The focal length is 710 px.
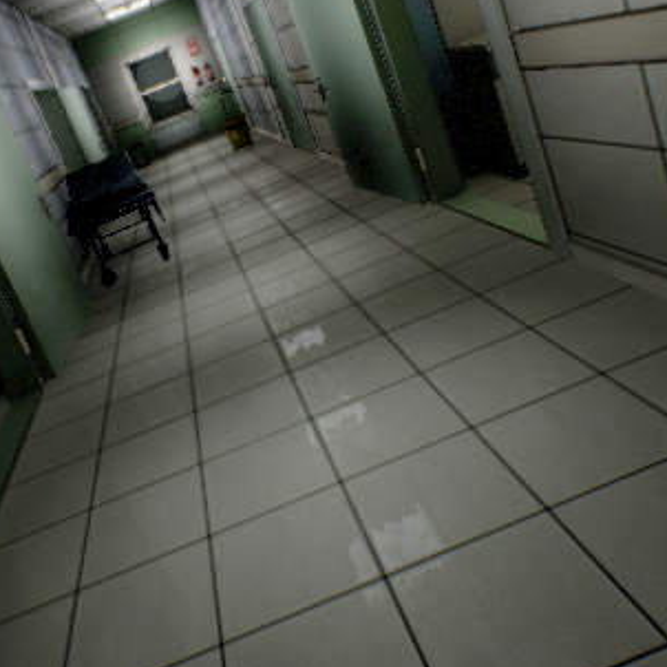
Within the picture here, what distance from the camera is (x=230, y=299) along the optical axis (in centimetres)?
485

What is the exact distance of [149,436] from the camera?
3401mm

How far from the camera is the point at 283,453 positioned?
2.90 meters

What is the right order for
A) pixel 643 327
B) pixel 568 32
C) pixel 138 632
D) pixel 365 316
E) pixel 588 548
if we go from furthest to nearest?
pixel 365 316, pixel 643 327, pixel 568 32, pixel 138 632, pixel 588 548

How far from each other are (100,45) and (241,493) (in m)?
15.1

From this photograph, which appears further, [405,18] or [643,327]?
[405,18]

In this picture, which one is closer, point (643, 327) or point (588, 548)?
point (588, 548)

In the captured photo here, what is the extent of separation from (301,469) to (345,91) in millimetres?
3702

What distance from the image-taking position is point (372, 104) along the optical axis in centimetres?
518

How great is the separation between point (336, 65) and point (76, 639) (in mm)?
4492

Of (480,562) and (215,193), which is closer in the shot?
(480,562)

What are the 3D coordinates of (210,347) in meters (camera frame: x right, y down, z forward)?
(-0.74, 0.07, 4.16)

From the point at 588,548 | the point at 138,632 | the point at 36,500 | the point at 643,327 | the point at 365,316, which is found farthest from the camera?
the point at 365,316

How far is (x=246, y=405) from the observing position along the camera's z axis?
133 inches

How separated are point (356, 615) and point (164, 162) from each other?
14319mm

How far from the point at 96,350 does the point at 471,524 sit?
10.9 feet

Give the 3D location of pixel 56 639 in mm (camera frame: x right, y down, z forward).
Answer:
(-910, 978, 2334)

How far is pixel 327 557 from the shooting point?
7.55 feet

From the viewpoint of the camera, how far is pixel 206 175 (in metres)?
10.8

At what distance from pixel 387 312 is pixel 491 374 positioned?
0.95 m

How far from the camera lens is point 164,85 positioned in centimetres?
1577

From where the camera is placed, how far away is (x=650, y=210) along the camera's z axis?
2.88 meters

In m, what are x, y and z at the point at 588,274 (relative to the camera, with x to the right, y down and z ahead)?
(1.14, -0.29, 3.44)
